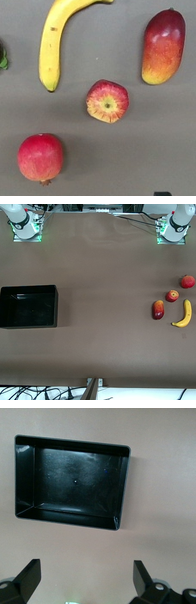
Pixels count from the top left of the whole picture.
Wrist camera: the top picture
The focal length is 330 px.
Okay, the banana at (57, 32) versus point (164, 169): which one's closer to the camera?
Out of the banana at (57, 32) and point (164, 169), closest to the camera is the banana at (57, 32).
Could you tell me how far apart the banana at (57, 32) and the apple at (107, 101) really are?
Between the banana at (57, 32) and the apple at (107, 101), the distance is 13.5cm.
What is the depth value of the apple at (107, 101)?
The camera is separated from the apple at (107, 101) by 52.2cm.
If I'm looking through this camera, how far away is point (30, 161)?
Relative to the camera, point (30, 161) sits at a depth of 53.9cm.
What depth does the camera see point (66, 0) at?
The picture puts point (66, 0) at a depth of 51.1cm.
